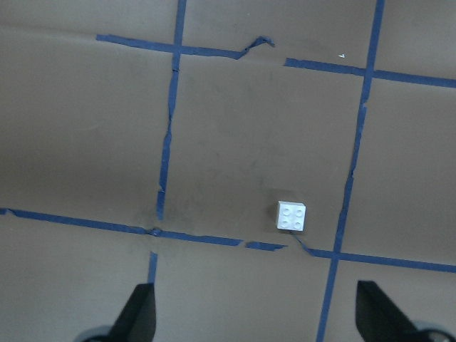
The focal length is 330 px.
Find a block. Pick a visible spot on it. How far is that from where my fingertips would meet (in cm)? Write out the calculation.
Where the fingertips would meet: at (253, 290), depth ~ 16.0 cm
Block: at (290, 211), depth ~ 40.8 cm
Forward = object depth - fingertip depth = 40.8 - 16.0 = 24.8 cm
Right of the fingertips ~ 6.3 cm
Down from the fingertips ~ -0.7 cm
Total distance = sqrt(forward**2 + right**2 + down**2) = sqrt(24.8**2 + 6.3**2 + (-0.7)**2) = 25.6 cm
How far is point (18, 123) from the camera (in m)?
0.426
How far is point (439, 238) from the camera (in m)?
0.432
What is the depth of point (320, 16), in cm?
40.1
